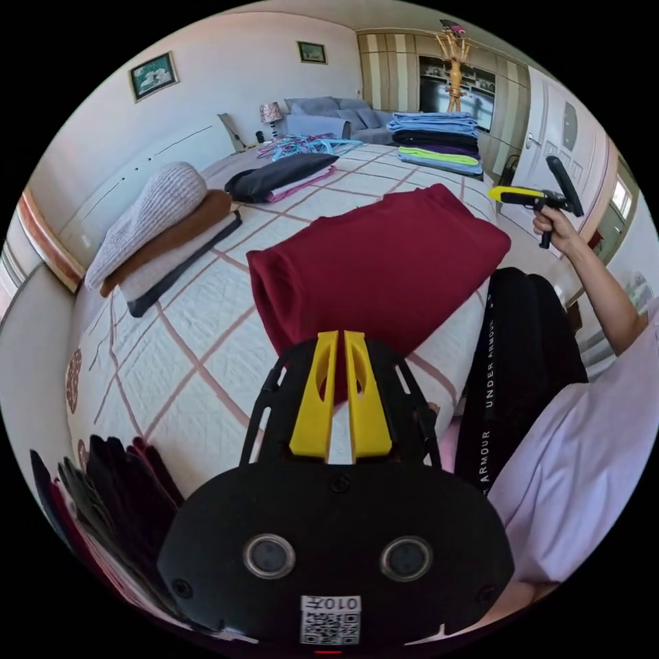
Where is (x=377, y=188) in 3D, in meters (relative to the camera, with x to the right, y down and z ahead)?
(0.151, -0.490, 0.519)

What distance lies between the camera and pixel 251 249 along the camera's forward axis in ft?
1.363

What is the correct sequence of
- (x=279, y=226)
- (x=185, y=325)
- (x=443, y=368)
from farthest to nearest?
(x=279, y=226), (x=185, y=325), (x=443, y=368)

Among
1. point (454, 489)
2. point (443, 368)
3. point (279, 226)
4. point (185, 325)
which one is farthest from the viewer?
point (279, 226)

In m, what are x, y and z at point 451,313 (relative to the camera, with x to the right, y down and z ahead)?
(0.208, -0.040, 0.297)

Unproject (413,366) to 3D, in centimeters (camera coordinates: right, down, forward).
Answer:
(11.7, 4.3, 25.9)

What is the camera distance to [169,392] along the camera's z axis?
0.270 meters

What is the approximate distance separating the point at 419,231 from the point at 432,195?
234 millimetres

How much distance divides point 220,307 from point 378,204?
442 millimetres

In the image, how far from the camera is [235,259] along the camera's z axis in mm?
403

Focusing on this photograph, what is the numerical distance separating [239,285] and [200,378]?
0.198m

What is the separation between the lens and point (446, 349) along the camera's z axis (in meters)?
0.271

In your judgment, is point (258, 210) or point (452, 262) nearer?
point (452, 262)

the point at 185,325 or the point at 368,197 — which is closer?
the point at 185,325

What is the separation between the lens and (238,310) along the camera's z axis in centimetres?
33.3

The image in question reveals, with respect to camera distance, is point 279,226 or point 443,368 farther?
point 279,226

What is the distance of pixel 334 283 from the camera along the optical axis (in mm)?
304

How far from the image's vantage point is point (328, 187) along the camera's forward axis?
0.545 metres

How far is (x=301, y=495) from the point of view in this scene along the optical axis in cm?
4.4

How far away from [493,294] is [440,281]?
0.833 ft

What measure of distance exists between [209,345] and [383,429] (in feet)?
1.108

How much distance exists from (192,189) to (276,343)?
1.381 ft

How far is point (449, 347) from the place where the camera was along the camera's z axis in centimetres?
27.3
